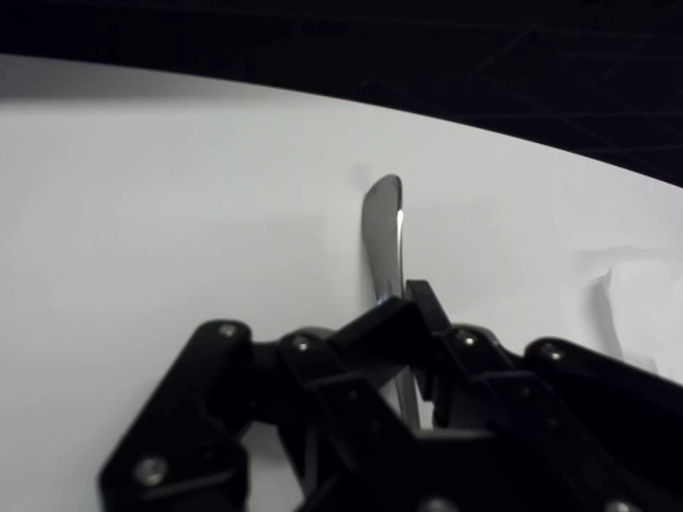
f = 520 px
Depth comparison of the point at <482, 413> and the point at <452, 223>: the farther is the point at <452, 223>.
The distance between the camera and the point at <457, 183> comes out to 8.4 in.
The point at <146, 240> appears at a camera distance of 6.3 in.
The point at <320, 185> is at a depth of 7.5 in.
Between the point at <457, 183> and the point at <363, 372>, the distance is 4.5 in.
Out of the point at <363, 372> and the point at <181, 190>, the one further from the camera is the point at <181, 190>.
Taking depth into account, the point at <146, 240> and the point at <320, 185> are 2.5 in apart.
